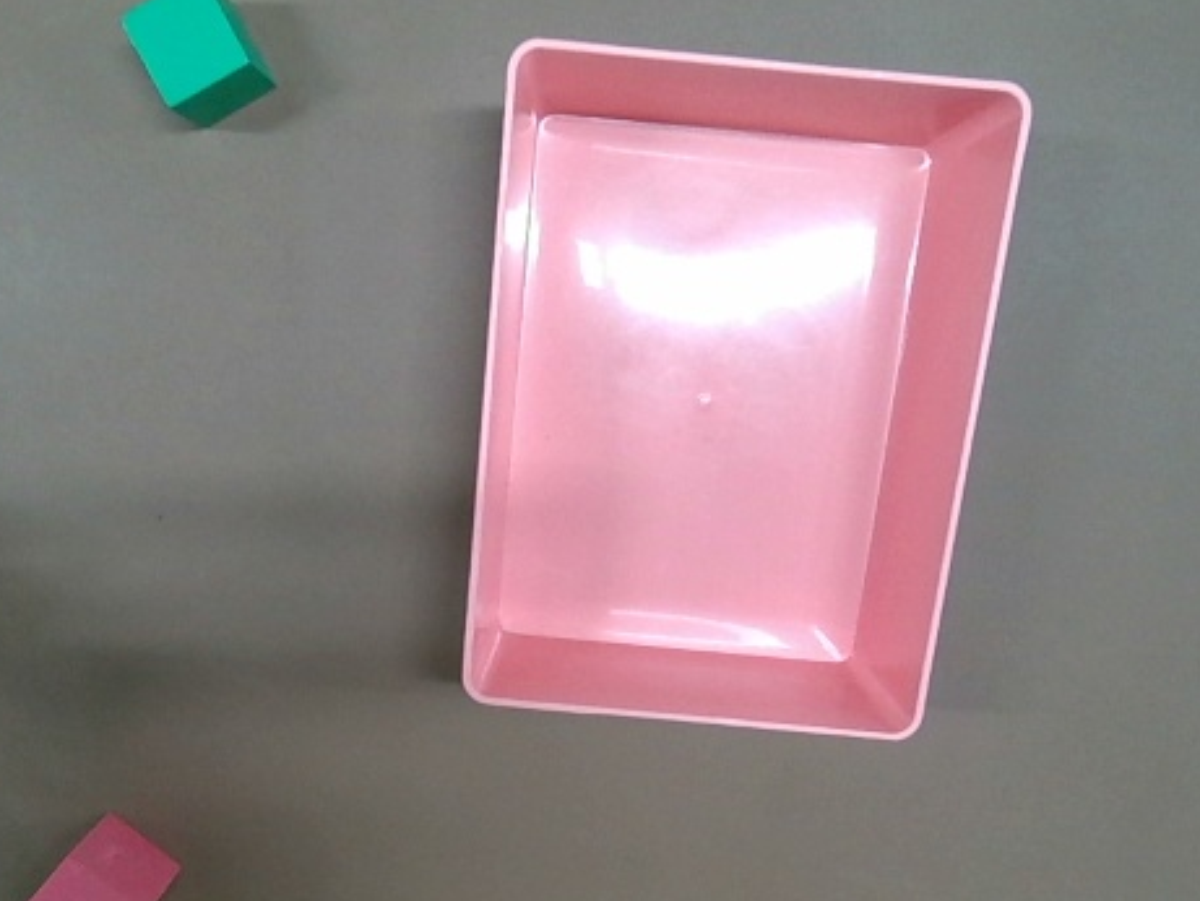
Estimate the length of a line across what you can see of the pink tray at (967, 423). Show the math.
Actual size: about 32.4 cm
Edges: (711, 722), (771, 64)
Size in pixels = sqrt((771 - 711)^2 + (722 - 64)^2) = 661 px
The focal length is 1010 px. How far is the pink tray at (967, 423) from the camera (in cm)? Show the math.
Depth = focal length * actual size / size in pixels = 1010 * 32.4 / 661 = 49.5 cm
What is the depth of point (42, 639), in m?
0.629
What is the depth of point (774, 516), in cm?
59.9
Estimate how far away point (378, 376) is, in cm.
58.6
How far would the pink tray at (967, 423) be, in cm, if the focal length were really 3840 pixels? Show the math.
Depth = focal length * actual size / size in pixels = 3840 * 32.4 / 661 = 188.2 cm
